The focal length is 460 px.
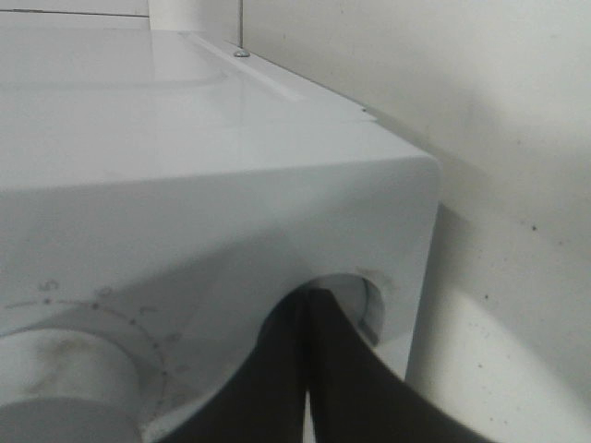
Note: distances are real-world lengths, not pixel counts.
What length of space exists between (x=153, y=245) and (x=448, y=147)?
0.09 metres

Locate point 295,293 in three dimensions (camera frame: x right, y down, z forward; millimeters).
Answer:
(0, 20, 106)

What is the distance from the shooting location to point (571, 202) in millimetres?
102

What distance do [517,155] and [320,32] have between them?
0.12 metres

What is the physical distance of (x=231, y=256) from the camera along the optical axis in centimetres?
9.5

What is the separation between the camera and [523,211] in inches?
4.47

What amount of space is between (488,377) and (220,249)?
0.284ft

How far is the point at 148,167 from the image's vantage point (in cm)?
8.9

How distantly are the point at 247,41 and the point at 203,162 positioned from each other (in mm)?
238

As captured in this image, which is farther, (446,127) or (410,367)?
(410,367)

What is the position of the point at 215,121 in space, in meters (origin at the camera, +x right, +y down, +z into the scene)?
(-0.021, -0.022, 0.122)

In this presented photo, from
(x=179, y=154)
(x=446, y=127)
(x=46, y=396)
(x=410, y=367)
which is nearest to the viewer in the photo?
(x=46, y=396)

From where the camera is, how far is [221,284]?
97 millimetres

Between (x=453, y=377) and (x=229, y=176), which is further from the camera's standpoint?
(x=453, y=377)

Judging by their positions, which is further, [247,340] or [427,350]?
[427,350]

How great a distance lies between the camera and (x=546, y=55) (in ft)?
0.34

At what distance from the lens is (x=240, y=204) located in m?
0.09

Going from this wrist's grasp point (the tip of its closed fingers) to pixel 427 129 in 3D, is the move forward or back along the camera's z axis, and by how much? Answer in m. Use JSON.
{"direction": "forward", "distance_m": 0.029}

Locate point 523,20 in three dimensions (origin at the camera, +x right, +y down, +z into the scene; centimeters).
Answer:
(5.4, -4.3, 11.0)

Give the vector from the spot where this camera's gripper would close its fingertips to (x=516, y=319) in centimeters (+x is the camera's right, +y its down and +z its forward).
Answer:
(5.1, -1.0, 0.2)

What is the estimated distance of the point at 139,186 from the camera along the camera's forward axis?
84 millimetres

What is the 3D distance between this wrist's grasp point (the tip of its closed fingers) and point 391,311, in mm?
24

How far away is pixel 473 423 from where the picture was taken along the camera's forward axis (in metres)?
0.14

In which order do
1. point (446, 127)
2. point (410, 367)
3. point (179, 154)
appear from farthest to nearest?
1. point (410, 367)
2. point (446, 127)
3. point (179, 154)

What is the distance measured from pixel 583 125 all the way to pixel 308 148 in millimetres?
58

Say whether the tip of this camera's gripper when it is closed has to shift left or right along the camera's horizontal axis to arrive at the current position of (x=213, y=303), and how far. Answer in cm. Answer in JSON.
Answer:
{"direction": "left", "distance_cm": 2.2}

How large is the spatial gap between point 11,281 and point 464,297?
113mm
